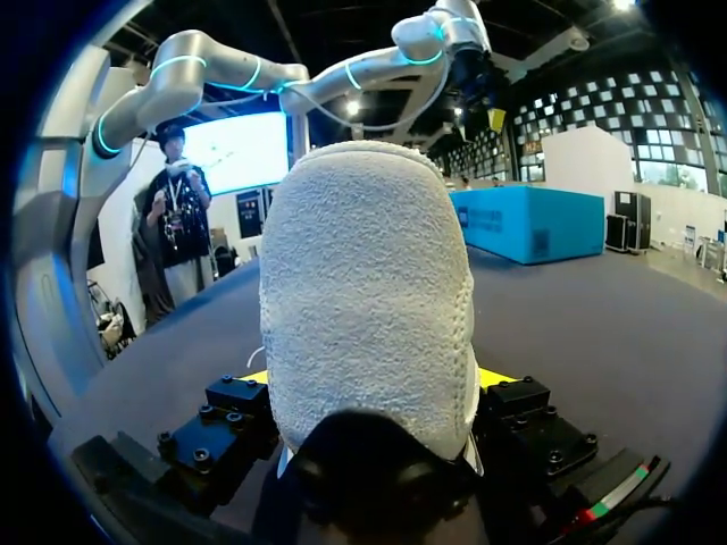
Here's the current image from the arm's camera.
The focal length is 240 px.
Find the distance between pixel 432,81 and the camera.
426.5 cm

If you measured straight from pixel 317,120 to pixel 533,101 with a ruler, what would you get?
548.4 cm

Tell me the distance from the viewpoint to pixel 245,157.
148.3 cm

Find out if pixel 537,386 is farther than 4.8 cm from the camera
yes

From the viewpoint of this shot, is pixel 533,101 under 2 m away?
no

